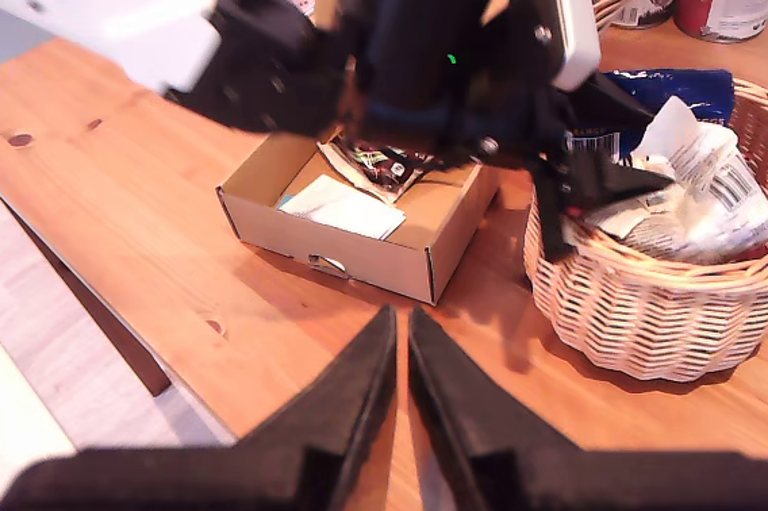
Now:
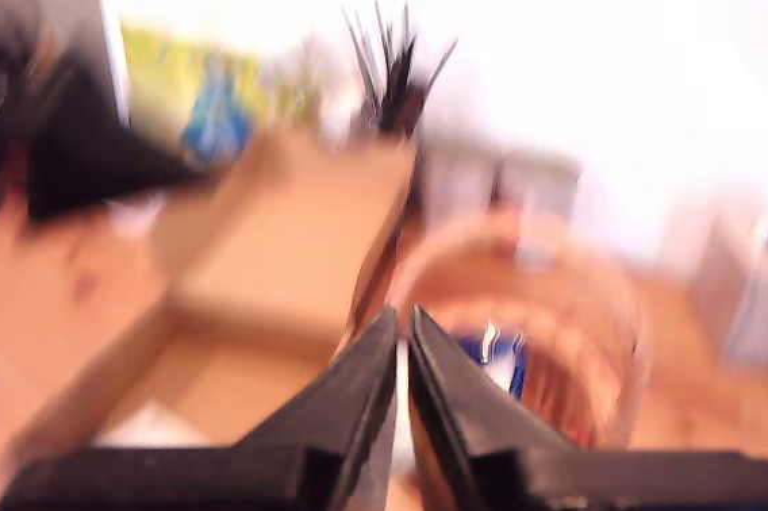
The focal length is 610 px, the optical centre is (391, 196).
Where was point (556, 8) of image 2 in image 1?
out of view
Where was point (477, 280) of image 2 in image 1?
[652, 62]
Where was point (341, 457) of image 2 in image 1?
on the gripper
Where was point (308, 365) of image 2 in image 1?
hidden
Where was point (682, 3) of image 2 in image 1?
out of view
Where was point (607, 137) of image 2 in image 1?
out of view
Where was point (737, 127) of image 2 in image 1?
out of view
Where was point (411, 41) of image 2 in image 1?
out of view
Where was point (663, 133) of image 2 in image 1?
out of view
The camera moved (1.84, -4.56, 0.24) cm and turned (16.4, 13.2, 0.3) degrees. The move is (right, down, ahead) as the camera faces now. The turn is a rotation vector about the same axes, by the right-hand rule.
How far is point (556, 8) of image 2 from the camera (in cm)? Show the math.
Match in image 1: out of view, so can't triangulate
Estimated depth ≈ 72.2 cm
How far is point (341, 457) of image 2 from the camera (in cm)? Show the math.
Match in image 1: it moves with the camera, so can't triangulate
Estimated depth ≈ 7.2 cm
